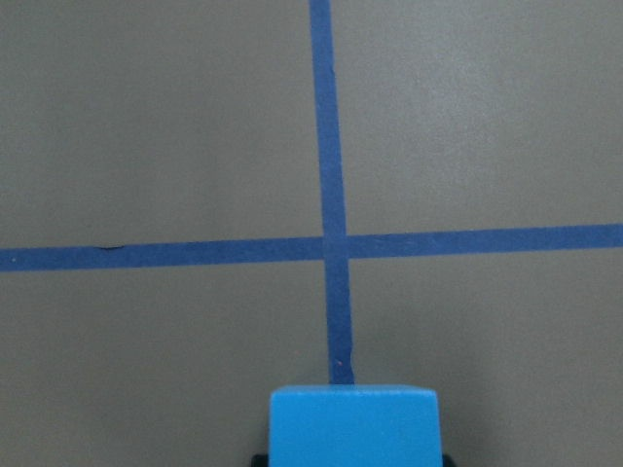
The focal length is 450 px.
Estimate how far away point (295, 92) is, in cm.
20.5
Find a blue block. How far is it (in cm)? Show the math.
Pixel: (341, 425)
Edges: (270, 426), (438, 426)
Apparent size = 438 - 270 = 168 px
Physical size: about 4.9 cm
Distance = focal length * physical size / apparent size = 450 * 4.9 / 168 = 13.1 cm
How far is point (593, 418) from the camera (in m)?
0.171
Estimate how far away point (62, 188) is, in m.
0.198
